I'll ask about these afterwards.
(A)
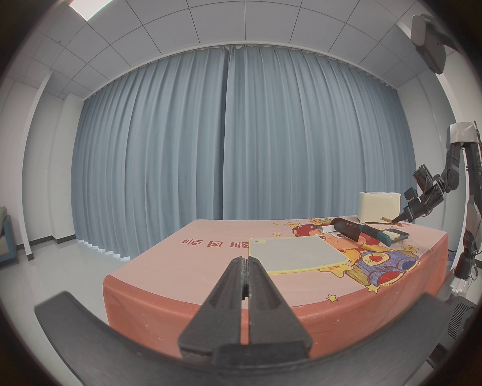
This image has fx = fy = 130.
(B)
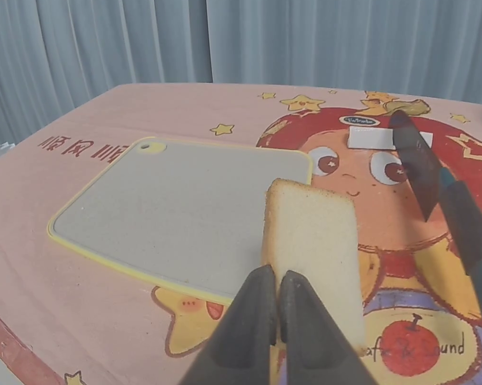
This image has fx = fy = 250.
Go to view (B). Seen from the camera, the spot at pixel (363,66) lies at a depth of 79.8 cm.
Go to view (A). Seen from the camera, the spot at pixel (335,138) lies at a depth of 114.0 cm.
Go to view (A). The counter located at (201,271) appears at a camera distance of 25.7 cm.
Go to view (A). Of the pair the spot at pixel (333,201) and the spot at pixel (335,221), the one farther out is the spot at pixel (333,201).
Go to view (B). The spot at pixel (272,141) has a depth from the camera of 33.3 cm.
